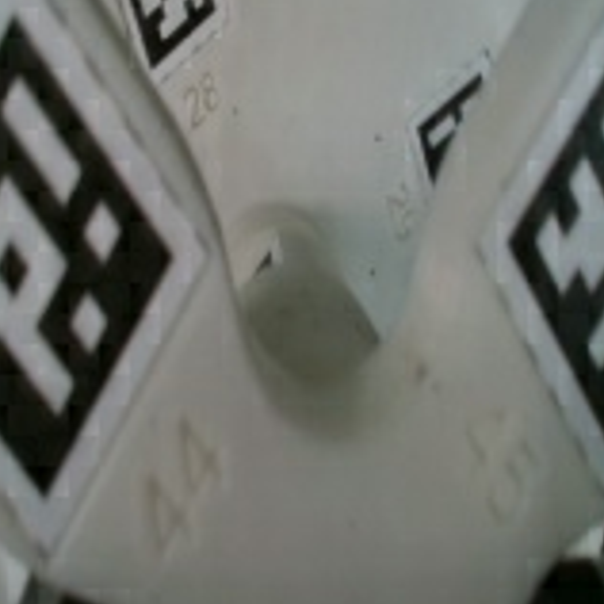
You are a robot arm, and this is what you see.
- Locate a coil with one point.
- I'd need a view that shows the coil, and this one doesn't.
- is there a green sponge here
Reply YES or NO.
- NO
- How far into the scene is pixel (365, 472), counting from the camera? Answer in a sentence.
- The image puts pixel (365, 472) at a depth of 2.7 inches.
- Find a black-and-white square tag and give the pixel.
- (28, 208)
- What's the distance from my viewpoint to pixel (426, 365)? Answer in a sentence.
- Measured from the camera, pixel (426, 365) is 2.6 inches away.
